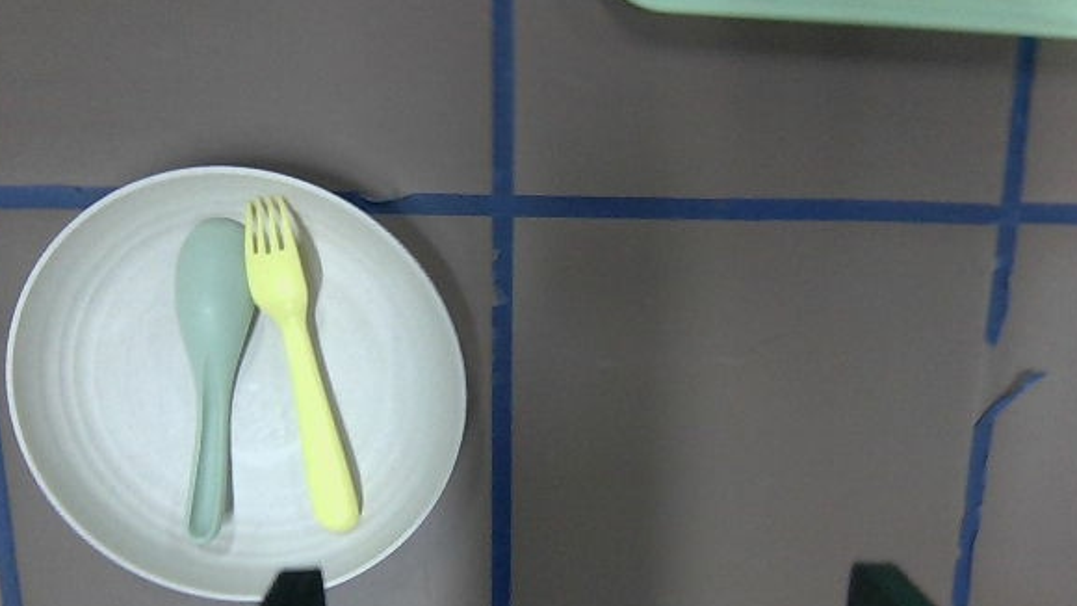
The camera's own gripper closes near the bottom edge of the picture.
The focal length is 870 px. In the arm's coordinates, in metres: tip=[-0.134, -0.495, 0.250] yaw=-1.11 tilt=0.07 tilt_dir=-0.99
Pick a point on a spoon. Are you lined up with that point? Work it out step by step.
Spoon: pixel (216, 311)
Spot straight below the gripper: (518, 352)
Offset right in the picture ≈ -0.134 m
Offset up in the picture ≈ 0.025 m
Picture right, in the arm's axes = (cos(yaw), sin(yaw)) = (cos(-1.11), sin(-1.11)) = (0.445, -0.896)
Picture up, in the arm's axes = (-sin(yaw), cos(yaw)) = (0.896, 0.445)
Move = offset right × picture right + offset up × picture up = -0.134 × (0.445, -0.896) + 0.025 × (0.896, 0.445) = (-0.037, 0.131) m
Target = tip + move = (-0.134, -0.495) + (-0.037, 0.131) = (-0.171, -0.364) m
Distance to move = √((-0.037)² + 0.131²) = 0.136 m
Lined up (within 0.02 m)? 0.136 ≥ 0.02, so no
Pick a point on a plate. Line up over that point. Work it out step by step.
Plate: pixel (101, 382)
Spot straight below the gripper: (518, 352)
Offset right in the picture ≈ -0.194 m
Offset up in the picture ≈ -0.009 m
Picture right, in the arm's axes = (cos(yaw), sin(yaw)) = (cos(-1.11), sin(-1.11)) = (0.445, -0.896)
Picture up, in the arm's axes = (-sin(yaw), cos(yaw)) = (0.896, 0.445)
Move = offset right × picture right + offset up × picture up = -0.194 × (0.445, -0.896) + (-0.009) × (0.896, 0.445) = (-0.094, 0.170) m
Target = tip + move = (-0.134, -0.495) + (-0.094, 0.170) = (-0.228, -0.325) m
Distance to move = √((-0.094)² + 0.170²) = 0.194 m
Lined up already (within 0.02 m)? 0.194 ≥ 0.02, so no
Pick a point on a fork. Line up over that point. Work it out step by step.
Fork: pixel (277, 283)
Spot straight below the gripper: (518, 352)
Offset right in the picture ≈ -0.105 m
Offset up in the picture ≈ 0.038 m
Picture right, in the arm's axes = (cos(yaw), sin(yaw)) = (cos(-1.11), sin(-1.11)) = (0.445, -0.896)
Picture up, in the arm's axes = (-sin(yaw), cos(yaw)) = (0.896, 0.445)
Move = offset right × picture right + offset up × picture up = -0.105 × (0.445, -0.896) + 0.038 × (0.896, 0.445) = (-0.013, 0.111) m
Target = tip + move = (-0.134, -0.495) + (-0.013, 0.111) = (-0.147, -0.384) m
Distance to move = √((-0.013)² + 0.111²) = 0.112 m
Lined up already (within 0.02 m)? 0.112 ≥ 0.02, so no
